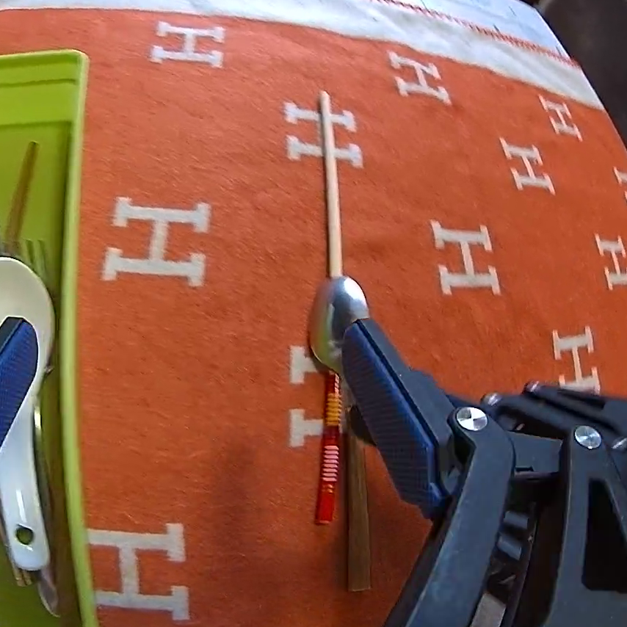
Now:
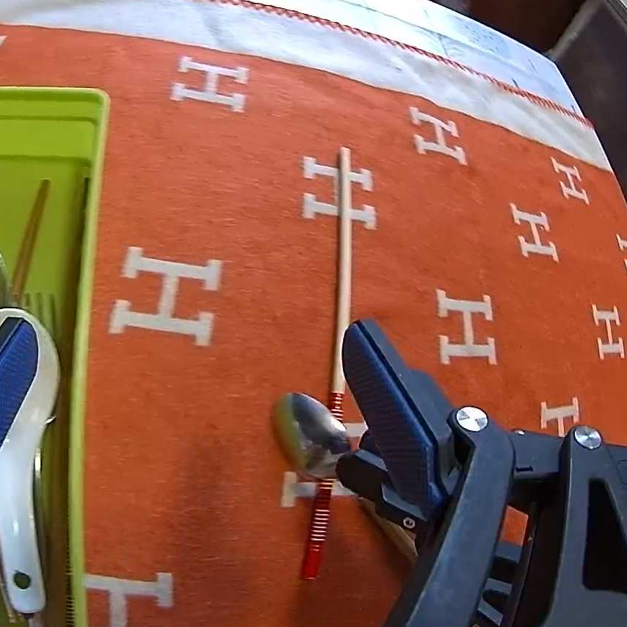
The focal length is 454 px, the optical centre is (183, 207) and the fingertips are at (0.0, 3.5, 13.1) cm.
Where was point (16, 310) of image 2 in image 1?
[8, 258]
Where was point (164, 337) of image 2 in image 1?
[157, 280]
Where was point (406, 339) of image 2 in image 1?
[403, 270]
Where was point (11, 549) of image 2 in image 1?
[13, 504]
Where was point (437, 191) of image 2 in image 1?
[423, 129]
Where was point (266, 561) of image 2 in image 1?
[279, 505]
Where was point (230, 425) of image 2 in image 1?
[229, 363]
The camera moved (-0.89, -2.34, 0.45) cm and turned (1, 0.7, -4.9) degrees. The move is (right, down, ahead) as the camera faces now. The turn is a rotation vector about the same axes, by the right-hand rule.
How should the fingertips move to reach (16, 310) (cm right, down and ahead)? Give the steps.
Match in image 1: (8, 258)
Lens distortion: too large to triangulate
Estimated depth ≈ 16.9 cm
Right of the camera ≈ -6.7 cm
Down from the camera ≈ 4.1 cm
From the fingertips = (right, down, depth) − fingertips = (-6.7, 4.1, 16.9) − (0.0, 3.5, 13.1) = (-6.7, 0.6, 3.8) cm
Would the fingertips close on that exact spot? no
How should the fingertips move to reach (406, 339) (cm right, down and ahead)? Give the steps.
Match in image 1: (403, 270)
Lens distortion: too large to triangulate
Estimated depth ≈ 21.2 cm
Right of the camera ≈ 11.8 cm
Down from the camera ≈ 7.0 cm
From the fingertips = (right, down, depth) − fingertips = (11.8, 7.0, 21.2) − (0.0, 3.5, 13.1) = (11.8, 3.5, 8.1) cm
Would the fingertips close on that exact spot? no
